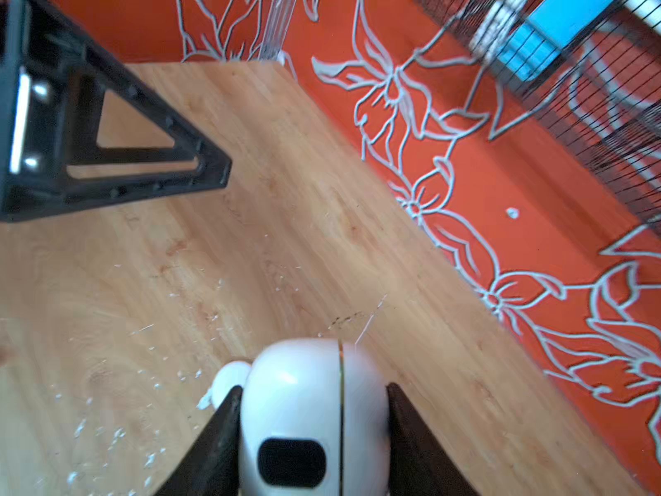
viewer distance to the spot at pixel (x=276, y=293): 36.9cm
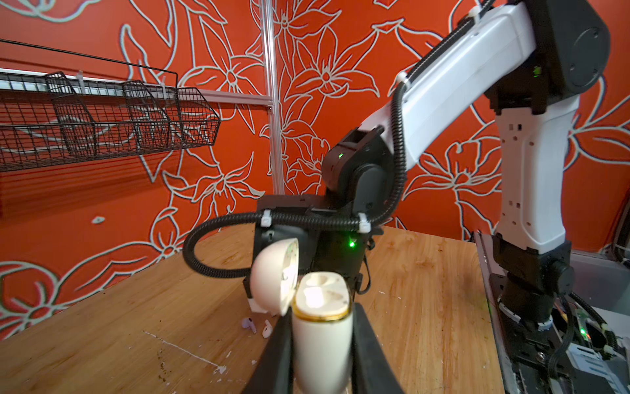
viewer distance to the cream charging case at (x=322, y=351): 6.9cm
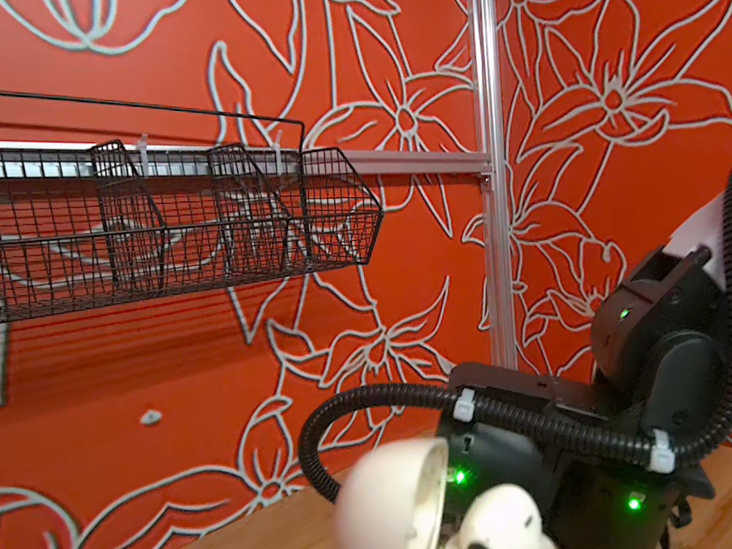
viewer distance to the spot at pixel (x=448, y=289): 92.9cm
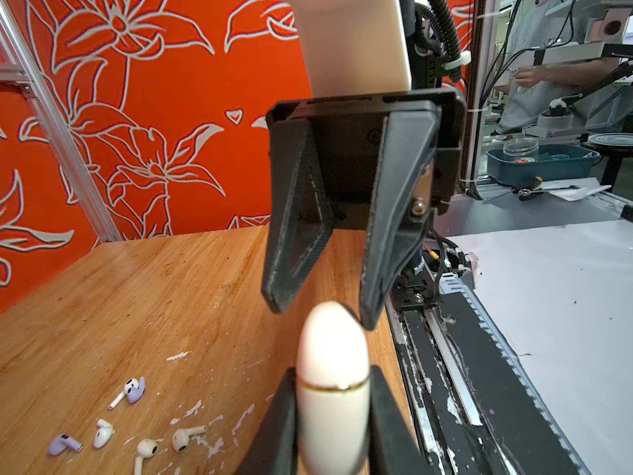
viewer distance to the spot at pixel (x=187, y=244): 67.7cm
